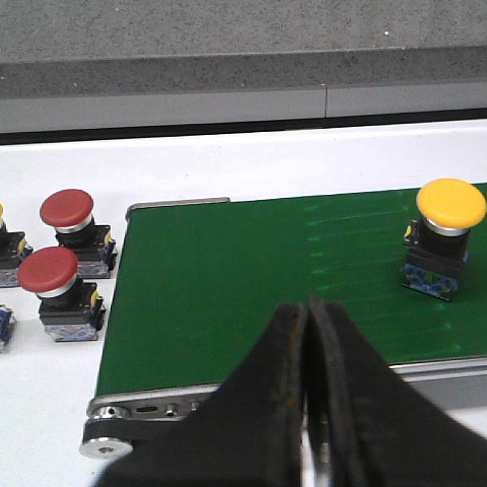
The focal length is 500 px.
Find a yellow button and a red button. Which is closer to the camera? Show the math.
Yellow button: at (448, 202), depth: about 28.8 cm
Red button: at (50, 268), depth: about 33.4 cm
Comparison: 28.8 < 33.4
Closer to the camera: yellow button
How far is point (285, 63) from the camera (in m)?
0.50
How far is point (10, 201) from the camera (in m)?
0.48
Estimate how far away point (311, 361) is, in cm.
11.1
